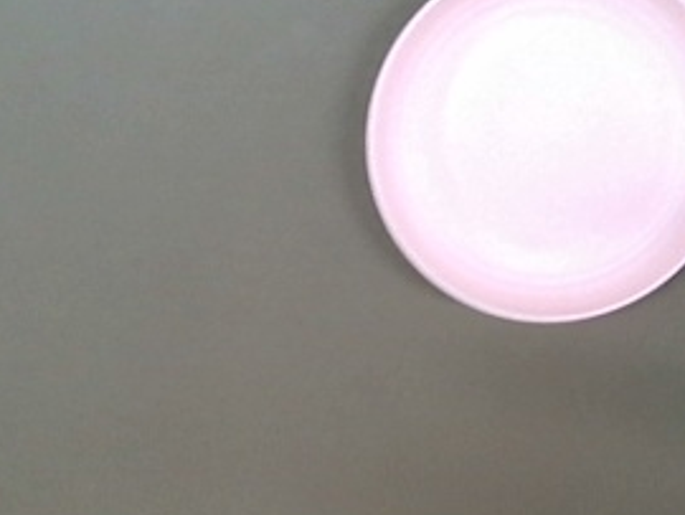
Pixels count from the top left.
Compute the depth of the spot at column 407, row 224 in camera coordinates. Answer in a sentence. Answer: That's 550 mm.
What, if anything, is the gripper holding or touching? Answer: No gripper is visible in the image, and nothing is seen being held.
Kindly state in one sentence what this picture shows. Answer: The picture shows a light pink, round plate resting on a plain grey surface.
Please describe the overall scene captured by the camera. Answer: A round, pale pink plate lies on a plain grey surface, partly cut off by the top and right edges of the image. The plate appears empty and brightly lit, and the rest of the surface is bare.
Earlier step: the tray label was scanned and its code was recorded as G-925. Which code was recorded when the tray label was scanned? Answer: The code was G-925.
